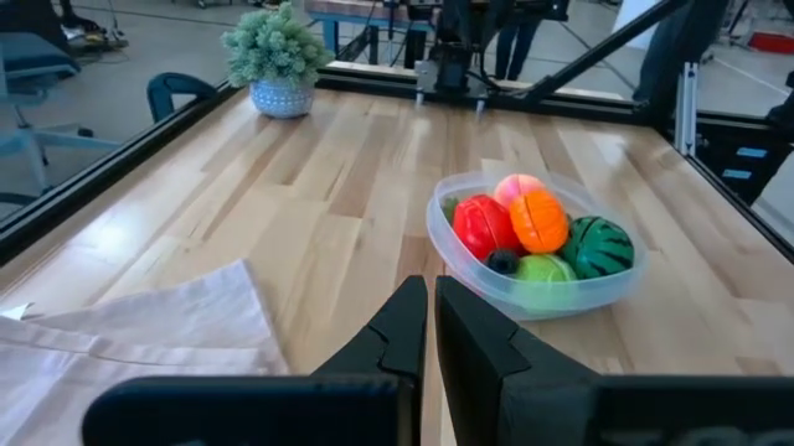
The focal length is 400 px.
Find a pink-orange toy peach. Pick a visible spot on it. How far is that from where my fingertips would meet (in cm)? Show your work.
Where the fingertips would meet: pixel (437, 298), depth ~ 11.0 cm
Pink-orange toy peach: pixel (516, 185), depth ~ 36.3 cm
Forward = object depth - fingertip depth = 36.3 - 11.0 = 25.3 cm
Right of the fingertips ~ 9.5 cm
Down from the fingertips ~ -5.8 cm
Distance = sqrt(forward**2 + right**2 + down**2) = sqrt(25.3**2 + 9.5**2 + (-5.8)**2) = 27.6 cm
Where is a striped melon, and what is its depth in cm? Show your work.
Pixel: (599, 248)
Edge pixels: (562, 247), (633, 247)
Apparent span = 633 - 562 = 71 px
Real span ~ 5.3 cm
Depth = focal length * real span / apparent span = 400 * 5.3 / 71 = 29.9 cm
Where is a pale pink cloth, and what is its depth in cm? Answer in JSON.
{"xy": [191, 328], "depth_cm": 28.3}
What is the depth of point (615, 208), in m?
0.477
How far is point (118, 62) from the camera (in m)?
3.230
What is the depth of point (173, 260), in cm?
34.7
